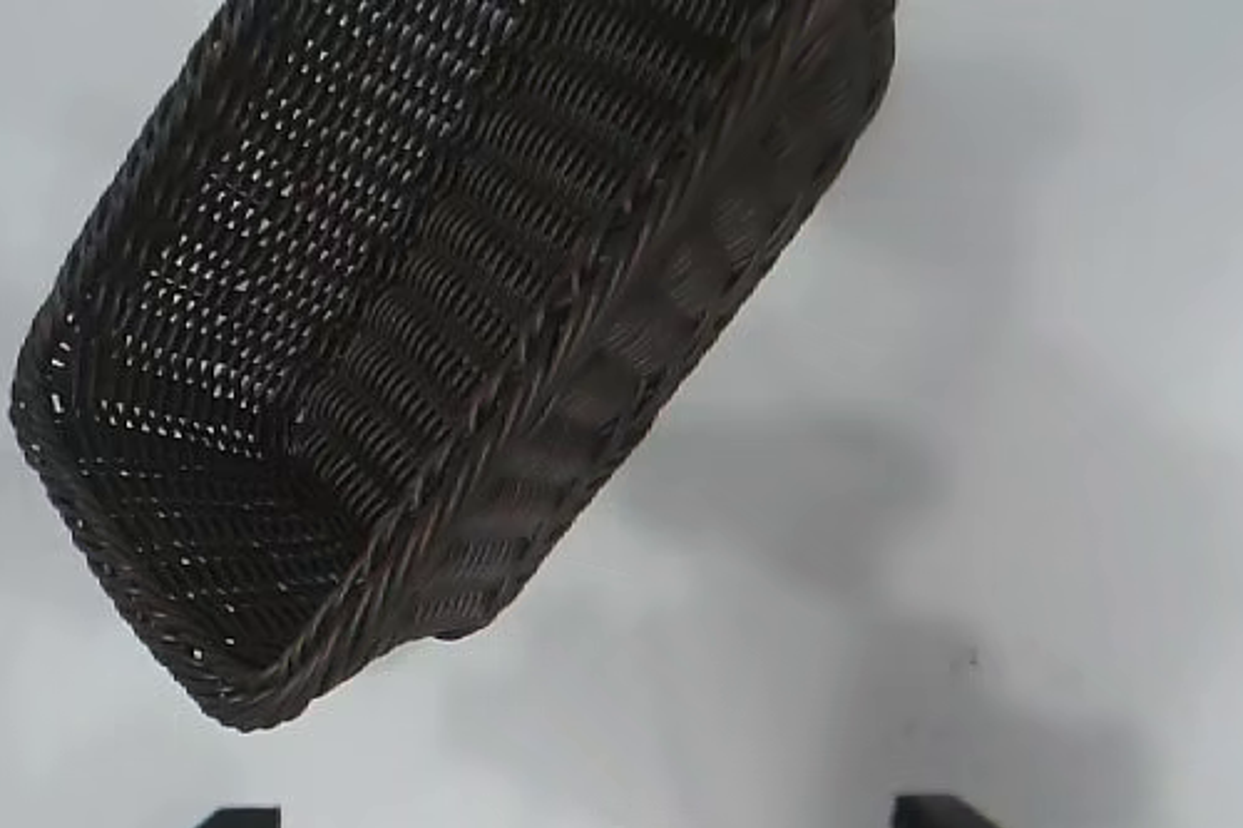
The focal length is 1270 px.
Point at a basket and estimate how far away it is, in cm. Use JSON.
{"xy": [399, 272], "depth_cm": 43.9}
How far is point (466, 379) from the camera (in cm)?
42.5
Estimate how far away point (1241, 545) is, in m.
0.293
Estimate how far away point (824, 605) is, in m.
0.344
